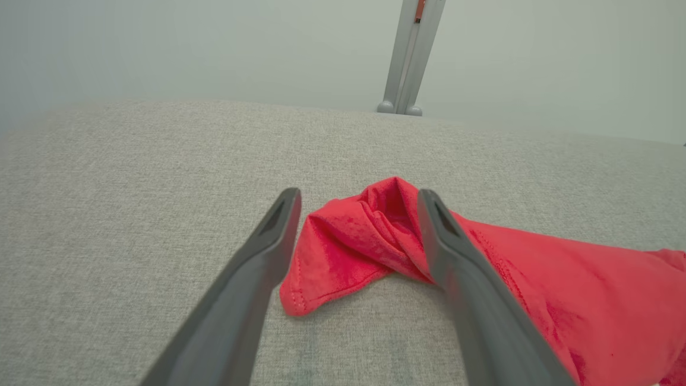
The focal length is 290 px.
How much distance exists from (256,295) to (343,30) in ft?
2.065

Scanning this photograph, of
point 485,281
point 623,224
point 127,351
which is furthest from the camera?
point 623,224

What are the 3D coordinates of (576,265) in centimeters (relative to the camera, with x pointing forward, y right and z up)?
(17.3, 14.4, -4.5)

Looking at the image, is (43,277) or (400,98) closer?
(43,277)

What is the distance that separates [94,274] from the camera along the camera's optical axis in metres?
0.181

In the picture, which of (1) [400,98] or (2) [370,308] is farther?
(1) [400,98]

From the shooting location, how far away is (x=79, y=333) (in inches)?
6.21

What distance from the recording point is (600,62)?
63.6cm

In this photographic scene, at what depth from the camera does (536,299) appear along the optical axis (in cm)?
15.6

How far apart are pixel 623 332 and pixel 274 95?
2.249 feet

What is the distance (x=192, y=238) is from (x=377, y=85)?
0.577 metres

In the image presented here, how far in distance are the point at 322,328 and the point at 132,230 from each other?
0.150 m

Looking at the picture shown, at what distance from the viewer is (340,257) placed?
0.601ft

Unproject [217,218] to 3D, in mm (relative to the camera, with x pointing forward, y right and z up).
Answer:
(219, -93, -19)

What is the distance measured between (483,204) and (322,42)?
19.86 inches

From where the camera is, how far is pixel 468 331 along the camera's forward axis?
0.066 m

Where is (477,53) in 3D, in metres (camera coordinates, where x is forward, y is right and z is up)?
(0.617, 0.297, 0.308)

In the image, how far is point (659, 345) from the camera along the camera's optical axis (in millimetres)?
145

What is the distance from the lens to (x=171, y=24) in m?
0.563

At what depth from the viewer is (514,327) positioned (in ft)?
0.193

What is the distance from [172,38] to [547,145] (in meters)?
0.702

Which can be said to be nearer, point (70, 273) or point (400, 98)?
point (70, 273)

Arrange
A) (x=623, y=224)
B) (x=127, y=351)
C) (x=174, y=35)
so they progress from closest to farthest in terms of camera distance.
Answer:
1. (x=127, y=351)
2. (x=623, y=224)
3. (x=174, y=35)
